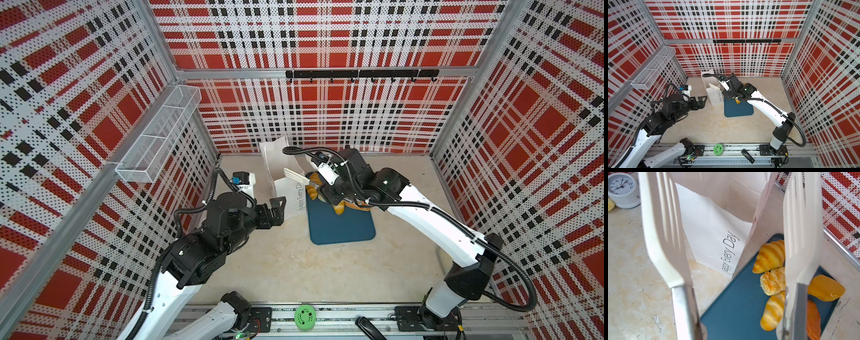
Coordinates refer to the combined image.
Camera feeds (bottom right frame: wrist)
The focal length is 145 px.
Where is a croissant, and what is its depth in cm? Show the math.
Position in the image: (770, 256)
Edge pixels: (765, 243), (771, 269)
Size in pixels = √((771 - 765)² + (269 - 243)²) = 27 px
Actual size ≈ 7.2 cm
Distance from the camera = focal length × actual size / size in pixels = 145 × 7.2 / 27 = 38.7 cm
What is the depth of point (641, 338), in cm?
33.5
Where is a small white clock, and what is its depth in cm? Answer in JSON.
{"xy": [621, 189], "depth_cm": 40.7}
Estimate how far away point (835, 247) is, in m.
0.514
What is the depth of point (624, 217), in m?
0.421
